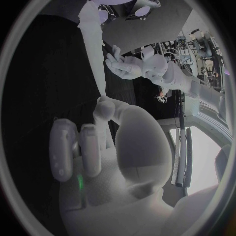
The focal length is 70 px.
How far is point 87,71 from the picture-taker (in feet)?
1.885

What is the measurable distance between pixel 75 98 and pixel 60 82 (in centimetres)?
15.8

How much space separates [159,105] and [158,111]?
23.2 centimetres

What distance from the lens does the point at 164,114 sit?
7.673 ft

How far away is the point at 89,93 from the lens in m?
0.613

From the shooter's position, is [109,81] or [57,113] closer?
[57,113]

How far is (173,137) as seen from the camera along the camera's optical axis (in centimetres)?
143.8

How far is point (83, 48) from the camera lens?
0.500 metres

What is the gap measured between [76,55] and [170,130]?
2567mm

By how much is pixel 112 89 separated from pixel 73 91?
685 millimetres

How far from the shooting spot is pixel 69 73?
0.407 metres

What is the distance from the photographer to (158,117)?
252.1cm

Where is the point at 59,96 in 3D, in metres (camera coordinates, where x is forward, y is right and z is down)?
(0.351, -0.392, -0.119)

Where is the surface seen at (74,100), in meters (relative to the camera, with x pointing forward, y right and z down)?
(0.467, -0.333, -0.116)

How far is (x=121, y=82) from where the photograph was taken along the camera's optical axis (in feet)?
4.628

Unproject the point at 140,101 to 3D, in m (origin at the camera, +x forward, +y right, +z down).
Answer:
(2.656, 1.048, -0.572)

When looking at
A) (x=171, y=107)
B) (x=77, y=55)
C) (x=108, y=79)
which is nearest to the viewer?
(x=77, y=55)

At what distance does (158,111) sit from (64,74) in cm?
298.0

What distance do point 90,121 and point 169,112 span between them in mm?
2894

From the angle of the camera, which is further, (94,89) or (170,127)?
(170,127)

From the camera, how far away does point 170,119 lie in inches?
86.04

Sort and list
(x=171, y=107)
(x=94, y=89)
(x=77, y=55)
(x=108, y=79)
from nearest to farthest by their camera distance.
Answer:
(x=77, y=55)
(x=94, y=89)
(x=108, y=79)
(x=171, y=107)

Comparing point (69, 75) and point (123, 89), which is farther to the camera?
point (123, 89)
